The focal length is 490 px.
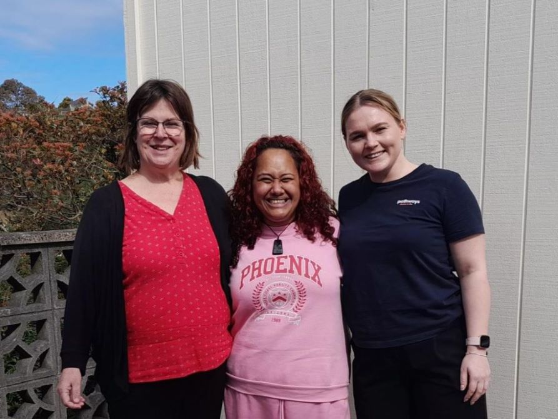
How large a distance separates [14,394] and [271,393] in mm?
2119

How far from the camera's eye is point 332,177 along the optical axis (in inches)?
94.9

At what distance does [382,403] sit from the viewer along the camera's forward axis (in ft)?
5.60

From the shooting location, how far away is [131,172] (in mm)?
1935

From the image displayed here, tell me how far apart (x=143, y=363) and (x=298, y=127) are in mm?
1364

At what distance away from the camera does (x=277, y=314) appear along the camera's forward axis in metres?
1.72

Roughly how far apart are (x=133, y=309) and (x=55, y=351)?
1221 mm

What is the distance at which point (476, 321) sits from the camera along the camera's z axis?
159 centimetres

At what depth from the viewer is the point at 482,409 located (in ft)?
5.30

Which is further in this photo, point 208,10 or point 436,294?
point 208,10

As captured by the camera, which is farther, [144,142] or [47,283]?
[47,283]

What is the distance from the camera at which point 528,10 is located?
1902 millimetres

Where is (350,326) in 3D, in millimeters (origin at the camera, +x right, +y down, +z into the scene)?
(259, 423, 1781)

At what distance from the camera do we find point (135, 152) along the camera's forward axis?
1859 millimetres

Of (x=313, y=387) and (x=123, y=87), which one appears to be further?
(x=123, y=87)

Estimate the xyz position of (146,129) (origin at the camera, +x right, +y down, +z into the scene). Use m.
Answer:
(-0.47, -0.28, 1.73)

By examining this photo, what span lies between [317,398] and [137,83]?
7.17 feet

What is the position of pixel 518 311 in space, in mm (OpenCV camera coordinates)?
(975, 413, 1993)

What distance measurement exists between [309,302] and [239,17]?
65.2 inches

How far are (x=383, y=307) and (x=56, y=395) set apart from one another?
6.29 ft

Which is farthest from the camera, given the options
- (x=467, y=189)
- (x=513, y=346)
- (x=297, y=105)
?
(x=297, y=105)

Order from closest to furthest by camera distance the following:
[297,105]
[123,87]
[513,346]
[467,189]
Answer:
[467,189] < [513,346] < [297,105] < [123,87]

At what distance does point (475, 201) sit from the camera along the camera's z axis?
5.20 ft
